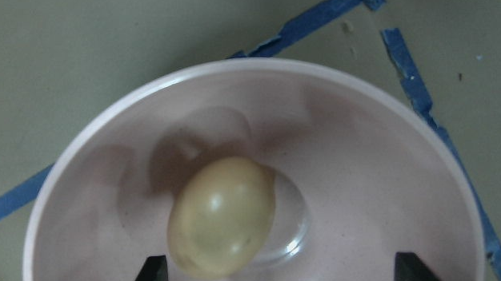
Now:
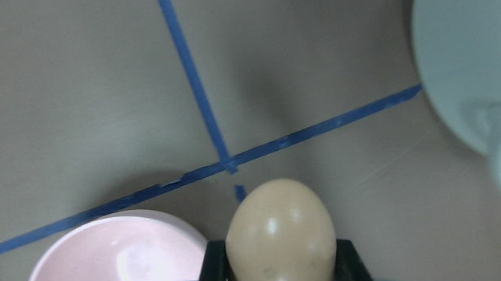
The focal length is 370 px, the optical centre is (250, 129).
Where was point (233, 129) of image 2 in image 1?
out of view
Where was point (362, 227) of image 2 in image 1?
out of view
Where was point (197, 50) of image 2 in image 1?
out of view
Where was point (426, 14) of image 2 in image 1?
out of view
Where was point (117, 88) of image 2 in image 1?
out of view
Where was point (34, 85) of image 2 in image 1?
out of view
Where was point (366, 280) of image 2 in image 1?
on the gripper
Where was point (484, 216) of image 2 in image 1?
out of view
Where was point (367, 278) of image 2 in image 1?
on the gripper
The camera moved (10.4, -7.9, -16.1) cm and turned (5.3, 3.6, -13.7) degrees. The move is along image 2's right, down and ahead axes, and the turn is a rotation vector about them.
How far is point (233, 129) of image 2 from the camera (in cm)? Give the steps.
Same point in image 1: out of view, so can't triangulate
Depth ~ 32.9 cm
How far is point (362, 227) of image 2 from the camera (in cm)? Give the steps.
Same point in image 1: out of view, so can't triangulate
Depth ~ 34.6 cm
